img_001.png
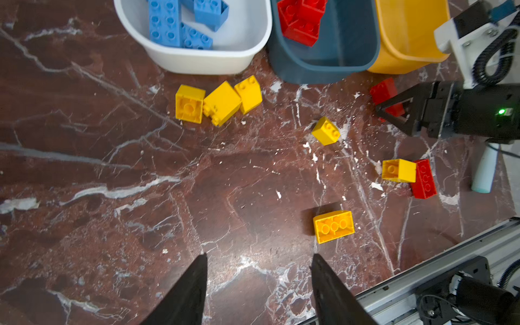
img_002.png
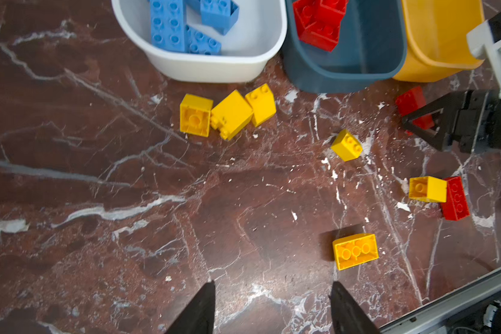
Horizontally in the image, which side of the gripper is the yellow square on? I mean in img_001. Right.
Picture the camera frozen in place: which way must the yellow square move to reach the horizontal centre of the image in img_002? Left.
